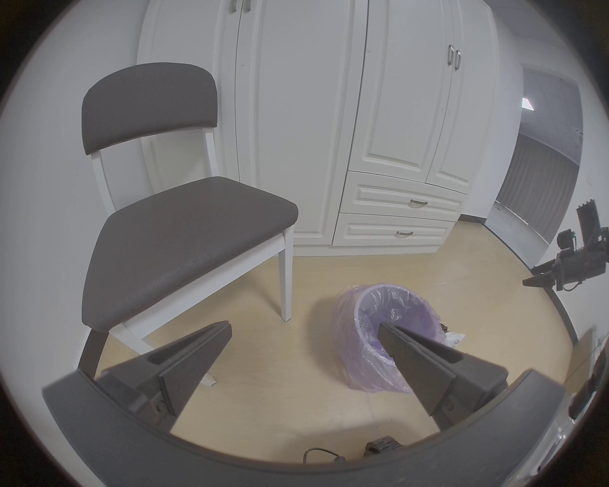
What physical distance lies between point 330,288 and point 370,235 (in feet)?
1.09

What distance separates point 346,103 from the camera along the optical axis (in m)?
0.43

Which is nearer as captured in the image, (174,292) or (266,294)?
(174,292)

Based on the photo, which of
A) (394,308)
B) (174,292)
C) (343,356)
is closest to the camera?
(174,292)

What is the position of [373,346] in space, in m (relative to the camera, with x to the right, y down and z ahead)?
(0.144, 0.214, 0.295)

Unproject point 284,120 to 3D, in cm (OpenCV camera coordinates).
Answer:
(-6.6, -40.1, 45.2)

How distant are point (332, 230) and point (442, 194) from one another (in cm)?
61.6

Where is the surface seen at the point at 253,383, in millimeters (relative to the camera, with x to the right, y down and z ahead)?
(-152, 414, 388)

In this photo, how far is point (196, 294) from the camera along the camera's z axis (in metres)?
0.22

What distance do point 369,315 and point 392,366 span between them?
0.13 meters

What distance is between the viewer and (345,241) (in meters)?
0.80

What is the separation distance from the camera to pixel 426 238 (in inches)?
33.22

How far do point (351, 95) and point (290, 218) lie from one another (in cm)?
48.9

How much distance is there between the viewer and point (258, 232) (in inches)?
9.64

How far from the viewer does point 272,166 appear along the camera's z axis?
54.6 cm

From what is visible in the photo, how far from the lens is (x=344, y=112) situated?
44.5 centimetres

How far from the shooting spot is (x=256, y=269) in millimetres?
759

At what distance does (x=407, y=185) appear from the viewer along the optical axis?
0.63 meters

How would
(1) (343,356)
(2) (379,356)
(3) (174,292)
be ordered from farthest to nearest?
1. (1) (343,356)
2. (2) (379,356)
3. (3) (174,292)

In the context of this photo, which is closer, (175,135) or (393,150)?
(175,135)

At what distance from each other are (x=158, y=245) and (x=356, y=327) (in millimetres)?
396

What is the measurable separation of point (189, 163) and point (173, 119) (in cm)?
20.3

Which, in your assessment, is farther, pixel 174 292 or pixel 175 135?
pixel 175 135
